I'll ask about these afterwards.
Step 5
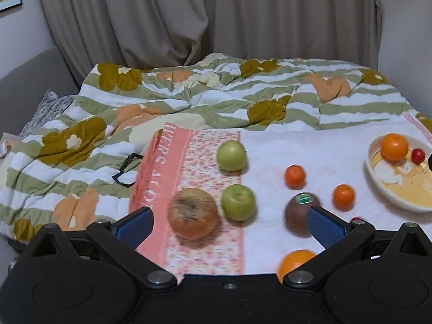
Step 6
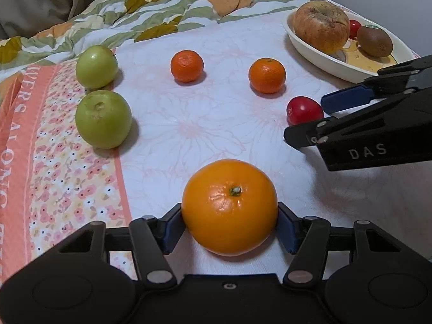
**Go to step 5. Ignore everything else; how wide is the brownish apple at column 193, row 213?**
6.8 cm

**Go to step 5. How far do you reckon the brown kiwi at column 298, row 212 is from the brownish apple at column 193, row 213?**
14.0 cm

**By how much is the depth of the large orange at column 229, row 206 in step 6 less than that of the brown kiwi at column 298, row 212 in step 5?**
18.9 cm

